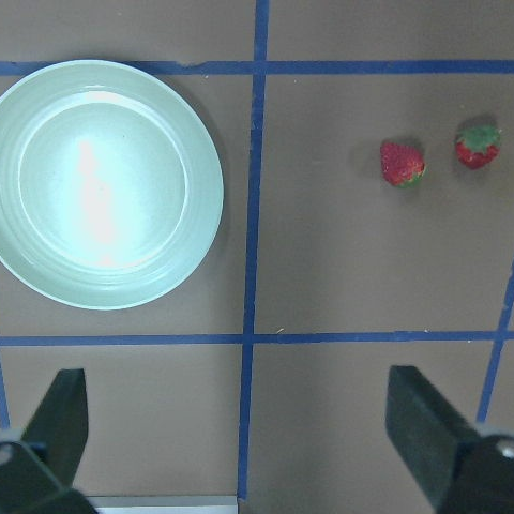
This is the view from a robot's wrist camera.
Should a stitched panorama frame go on the left or right edge to reveal more space on the side of the gripper opposite the strawberry seen at (402,161)? Left.
Someone who gets it wrong says the strawberry seen at (402,161) is on which side of the gripper in the camera view, left or right? Left.
